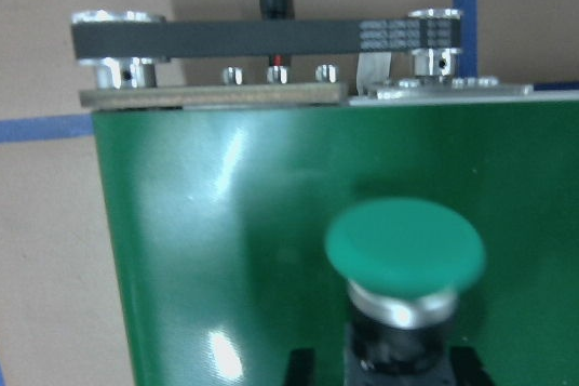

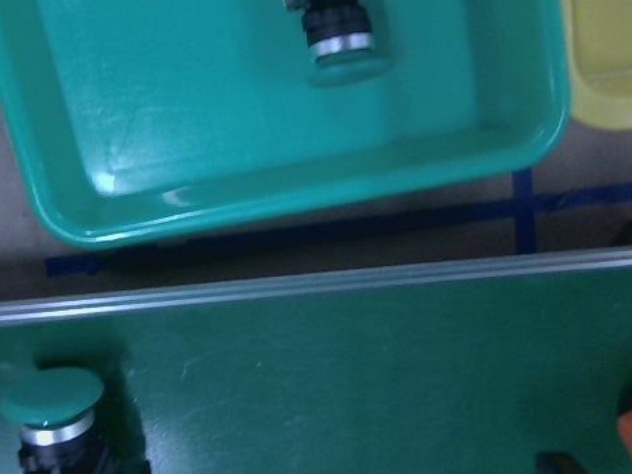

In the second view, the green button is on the left.
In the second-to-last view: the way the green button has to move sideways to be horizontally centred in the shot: left.
